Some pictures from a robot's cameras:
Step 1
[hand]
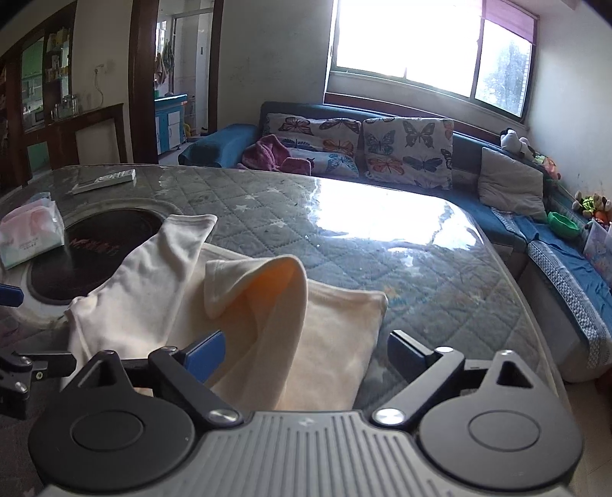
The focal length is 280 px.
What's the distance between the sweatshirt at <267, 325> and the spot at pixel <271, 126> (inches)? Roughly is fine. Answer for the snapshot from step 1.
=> 69
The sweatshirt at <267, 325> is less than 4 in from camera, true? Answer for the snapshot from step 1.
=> no
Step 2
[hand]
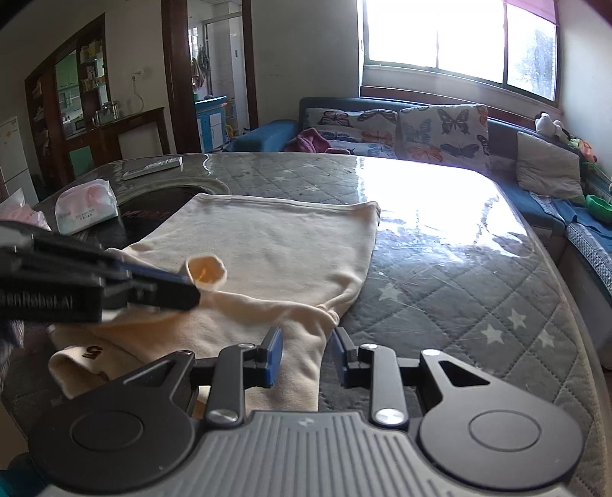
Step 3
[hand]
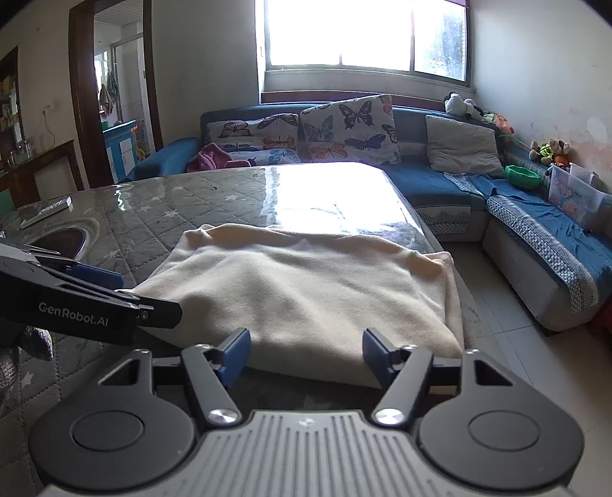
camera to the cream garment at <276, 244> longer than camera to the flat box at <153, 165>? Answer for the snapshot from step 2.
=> no
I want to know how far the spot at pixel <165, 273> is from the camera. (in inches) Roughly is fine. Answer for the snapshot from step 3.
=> 9
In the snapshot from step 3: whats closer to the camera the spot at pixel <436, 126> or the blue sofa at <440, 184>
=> blue sofa at <440, 184>
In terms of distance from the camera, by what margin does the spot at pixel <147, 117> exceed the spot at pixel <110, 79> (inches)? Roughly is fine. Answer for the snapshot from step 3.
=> 35
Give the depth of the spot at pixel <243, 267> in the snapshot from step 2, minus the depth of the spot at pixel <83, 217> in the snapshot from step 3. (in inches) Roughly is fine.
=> -6
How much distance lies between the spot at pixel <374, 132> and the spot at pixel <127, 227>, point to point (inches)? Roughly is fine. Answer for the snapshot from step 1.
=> 64
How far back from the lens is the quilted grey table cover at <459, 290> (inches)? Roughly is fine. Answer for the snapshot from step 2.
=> 10
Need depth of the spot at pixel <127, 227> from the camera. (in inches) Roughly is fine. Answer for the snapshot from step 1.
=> 15
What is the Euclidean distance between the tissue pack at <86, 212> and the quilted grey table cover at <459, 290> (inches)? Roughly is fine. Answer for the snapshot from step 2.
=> 22
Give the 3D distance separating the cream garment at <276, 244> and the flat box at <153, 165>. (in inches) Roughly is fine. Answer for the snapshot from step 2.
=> 20
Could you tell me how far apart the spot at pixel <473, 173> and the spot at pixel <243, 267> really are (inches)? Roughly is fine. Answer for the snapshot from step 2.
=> 22
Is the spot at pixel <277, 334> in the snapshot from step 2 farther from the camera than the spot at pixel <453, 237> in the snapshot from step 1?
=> no
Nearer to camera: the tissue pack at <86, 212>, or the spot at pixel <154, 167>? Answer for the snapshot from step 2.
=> tissue pack at <86, 212>
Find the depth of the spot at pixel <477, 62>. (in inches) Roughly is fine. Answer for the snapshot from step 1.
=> 72
